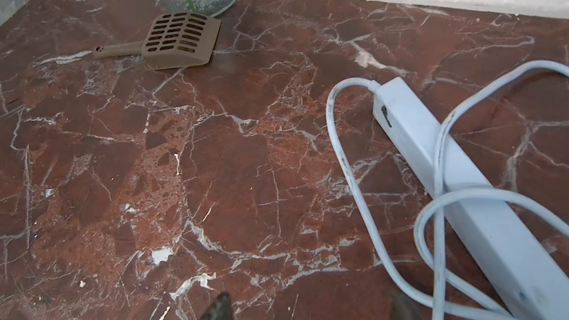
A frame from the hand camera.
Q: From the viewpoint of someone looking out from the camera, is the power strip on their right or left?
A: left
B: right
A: B
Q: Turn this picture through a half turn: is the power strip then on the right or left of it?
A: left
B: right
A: A
